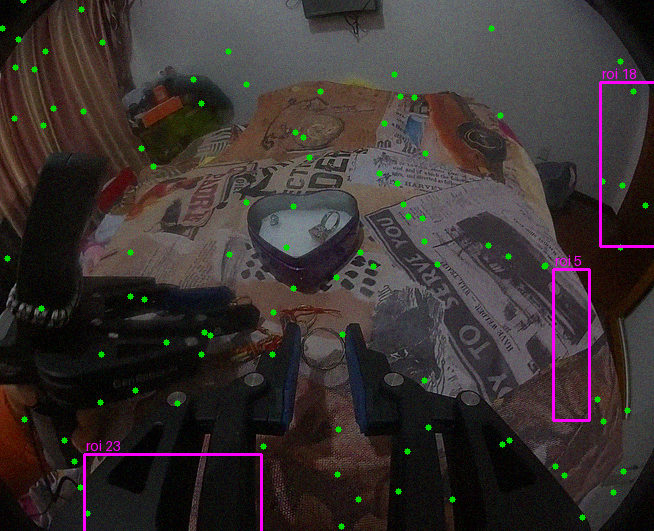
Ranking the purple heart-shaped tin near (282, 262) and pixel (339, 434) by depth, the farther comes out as the purple heart-shaped tin near (282, 262).
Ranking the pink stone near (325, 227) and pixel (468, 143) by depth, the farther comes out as pixel (468, 143).
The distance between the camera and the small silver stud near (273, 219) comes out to 22.2 cm.
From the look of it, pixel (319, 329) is 17.1 cm from the camera.
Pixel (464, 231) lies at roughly 21.6 cm from the camera.
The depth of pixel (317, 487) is 8.9 cm.
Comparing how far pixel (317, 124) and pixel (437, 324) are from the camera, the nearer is pixel (437, 324).
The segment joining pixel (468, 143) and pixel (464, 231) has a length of 45.3 cm.
